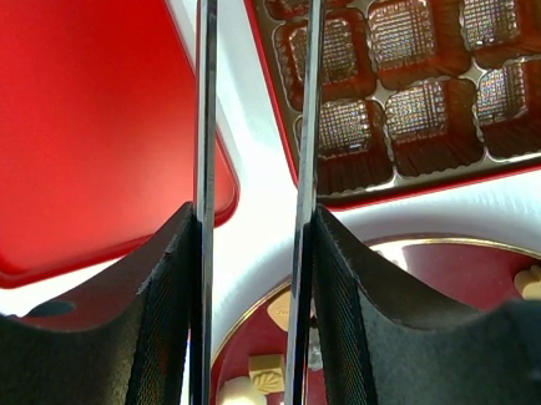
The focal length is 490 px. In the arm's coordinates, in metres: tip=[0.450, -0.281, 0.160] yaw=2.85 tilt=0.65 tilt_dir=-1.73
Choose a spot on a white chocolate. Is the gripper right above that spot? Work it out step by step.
White chocolate: at (242, 404)
Spot straight below the gripper: (278, 132)
Error right in the picture ≈ -0.021 m
Error up in the picture ≈ -0.181 m
Picture right, in the arm's axes = (cos(yaw), sin(yaw)) = (cos(2.85), sin(2.85)) = (-0.958, 0.287)
Picture up, in the arm's axes = (-sin(yaw), cos(yaw)) = (-0.287, -0.958)
Move = error right * picture right + error up * picture up = -0.021 * (-0.958, 0.287) + (-0.181) * (-0.287, -0.958) = (0.072, 0.167) m
Target = tip + move = (0.450, -0.281) + (0.072, 0.167) = (0.522, -0.114) m
Length of the move = sqrt(0.072^2 + 0.167^2) = 0.182 m
Lined up (within 0.02 m)? 0.182 >= 0.02, so no
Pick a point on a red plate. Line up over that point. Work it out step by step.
Red plate: at (31, 74)
Spot straight below the gripper: (278, 132)
Error right in the picture ≈ -0.147 m
Error up in the picture ≈ 0.032 m
Picture right, in the arm's axes = (cos(yaw), sin(yaw)) = (cos(2.85), sin(2.85)) = (-0.958, 0.287)
Picture up, in the arm's axes = (-sin(yaw), cos(yaw)) = (-0.287, -0.958)
Move = error right * picture right + error up * picture up = -0.147 * (-0.958, 0.287) + 0.032 * (-0.287, -0.958) = (0.132, -0.073) m
Target = tip + move = (0.450, -0.281) + (0.132, -0.073) = (0.582, -0.354) m
Length of the move = sqrt(0.132^2 + (-0.073)^2) = 0.151 m
Lined up already (within 0.02 m)? 0.151 >= 0.02, so no
